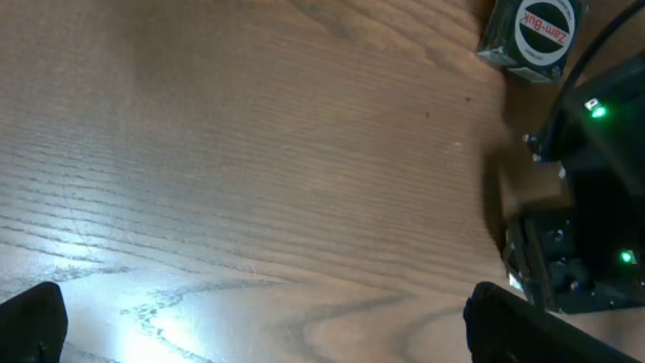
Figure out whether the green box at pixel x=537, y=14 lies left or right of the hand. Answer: Right.
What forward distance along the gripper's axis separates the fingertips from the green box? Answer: ~253 mm.
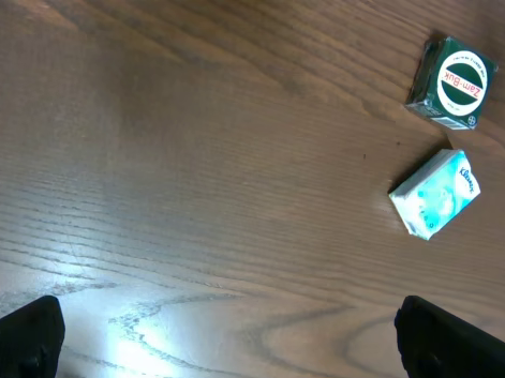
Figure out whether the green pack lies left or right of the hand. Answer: Right.
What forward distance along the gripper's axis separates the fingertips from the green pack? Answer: ~244 mm.
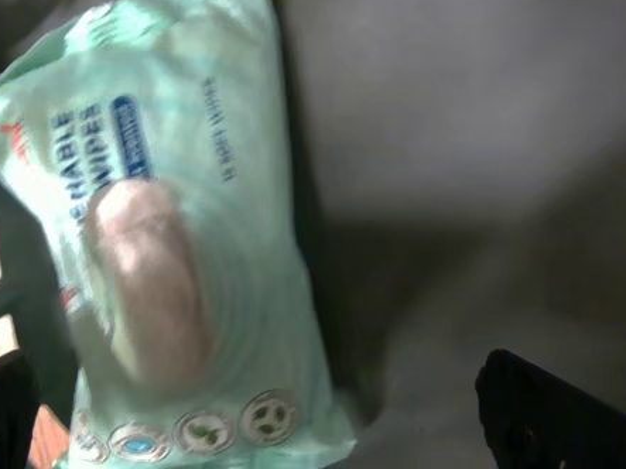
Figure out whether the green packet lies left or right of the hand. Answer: Left.
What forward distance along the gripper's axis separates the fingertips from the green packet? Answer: ~20 mm.
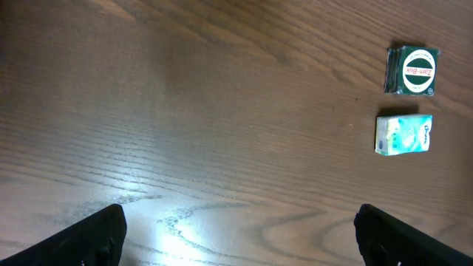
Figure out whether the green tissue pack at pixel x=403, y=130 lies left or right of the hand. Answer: Right.
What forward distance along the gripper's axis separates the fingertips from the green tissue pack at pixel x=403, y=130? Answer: ~225 mm.
